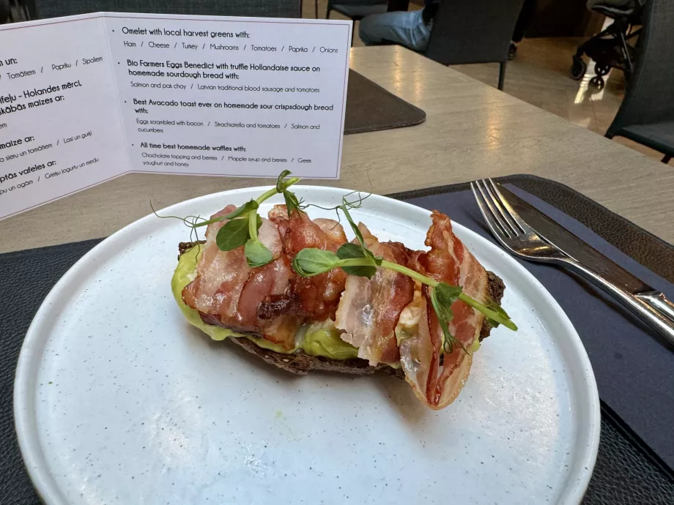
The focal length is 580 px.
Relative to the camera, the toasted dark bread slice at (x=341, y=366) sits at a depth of 256 millimeters.
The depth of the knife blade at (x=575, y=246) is 335 millimeters.
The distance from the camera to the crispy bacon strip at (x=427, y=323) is 241 millimeters.
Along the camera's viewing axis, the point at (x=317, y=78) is 335 millimeters out.
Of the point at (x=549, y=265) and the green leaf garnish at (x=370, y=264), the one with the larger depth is the point at (x=549, y=265).
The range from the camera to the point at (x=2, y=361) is 261 millimeters.
